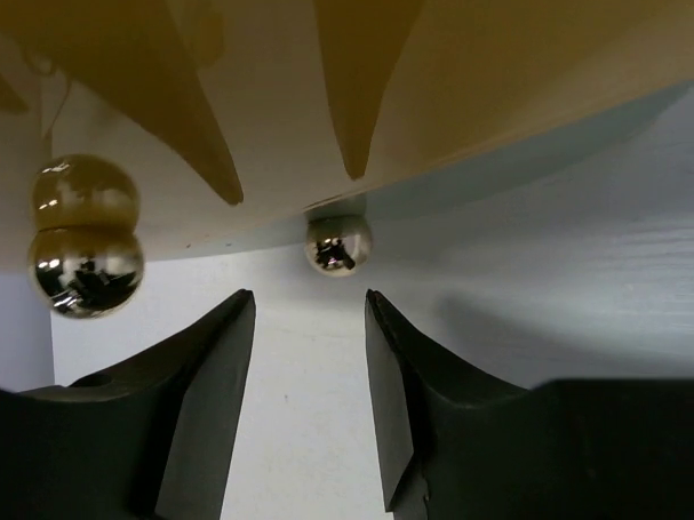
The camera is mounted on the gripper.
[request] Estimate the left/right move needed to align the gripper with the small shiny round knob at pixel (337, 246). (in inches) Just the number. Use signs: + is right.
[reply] 0.4
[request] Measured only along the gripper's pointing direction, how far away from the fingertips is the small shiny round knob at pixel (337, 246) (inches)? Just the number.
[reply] 0.5
